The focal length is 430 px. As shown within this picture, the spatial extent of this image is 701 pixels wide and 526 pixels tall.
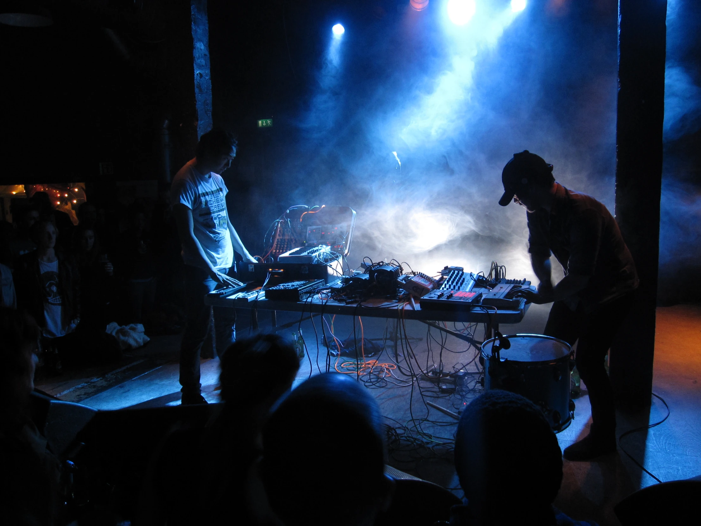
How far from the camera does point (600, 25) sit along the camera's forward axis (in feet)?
20.8

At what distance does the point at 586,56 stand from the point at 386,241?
163 inches

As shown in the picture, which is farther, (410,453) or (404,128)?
(404,128)

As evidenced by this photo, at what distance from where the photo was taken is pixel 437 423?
3266mm

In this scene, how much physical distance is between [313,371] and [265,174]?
4.10 meters

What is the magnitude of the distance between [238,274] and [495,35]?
5.91 metres

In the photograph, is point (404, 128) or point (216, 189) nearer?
point (216, 189)

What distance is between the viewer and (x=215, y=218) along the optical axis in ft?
11.5

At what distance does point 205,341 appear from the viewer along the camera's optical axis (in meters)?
4.90

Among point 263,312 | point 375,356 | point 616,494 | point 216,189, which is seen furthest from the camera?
point 263,312

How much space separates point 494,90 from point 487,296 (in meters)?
5.68

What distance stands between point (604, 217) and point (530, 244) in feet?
1.56

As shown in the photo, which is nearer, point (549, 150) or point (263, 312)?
point (263, 312)

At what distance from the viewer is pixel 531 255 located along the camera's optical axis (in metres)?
2.88

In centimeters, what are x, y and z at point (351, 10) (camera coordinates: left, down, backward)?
(-1, -429, -729)

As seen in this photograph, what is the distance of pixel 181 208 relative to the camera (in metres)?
3.22

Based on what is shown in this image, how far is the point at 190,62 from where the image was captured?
5270 millimetres

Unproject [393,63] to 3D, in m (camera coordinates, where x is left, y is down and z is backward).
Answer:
(-0.73, -3.41, -7.33)

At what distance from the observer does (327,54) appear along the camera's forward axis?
7.39 m

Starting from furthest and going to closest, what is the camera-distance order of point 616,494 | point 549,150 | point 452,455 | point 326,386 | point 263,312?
point 549,150, point 263,312, point 452,455, point 616,494, point 326,386

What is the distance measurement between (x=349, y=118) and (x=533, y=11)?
3275mm

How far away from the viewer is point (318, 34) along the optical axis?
738 centimetres

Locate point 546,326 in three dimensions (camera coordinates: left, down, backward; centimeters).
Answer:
(-133, 43, -290)
